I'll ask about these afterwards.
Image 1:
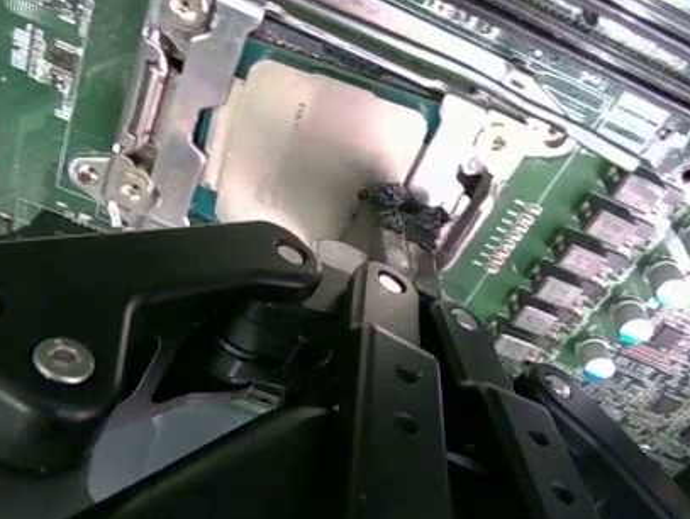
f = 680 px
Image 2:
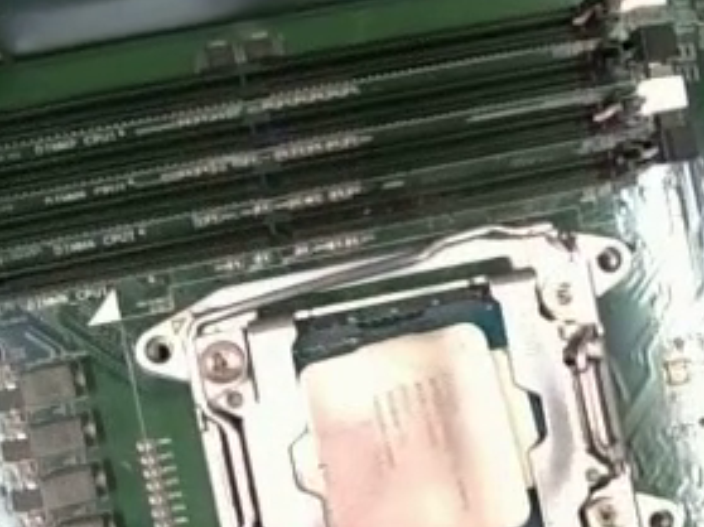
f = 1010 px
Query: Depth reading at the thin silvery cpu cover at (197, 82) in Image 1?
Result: I'd say 5.5 inches.
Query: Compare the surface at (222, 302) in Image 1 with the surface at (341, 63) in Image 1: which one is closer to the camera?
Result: The surface at (222, 302) in Image 1 is closest.
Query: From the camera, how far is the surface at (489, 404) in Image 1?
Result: Roughly 3.8 inches from the viewpoint.
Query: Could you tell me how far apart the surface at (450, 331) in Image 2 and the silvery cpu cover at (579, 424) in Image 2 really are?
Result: approx 1.3 inches
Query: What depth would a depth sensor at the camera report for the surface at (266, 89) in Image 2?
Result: The surface at (266, 89) in Image 2 sits about 8.1 inches away.
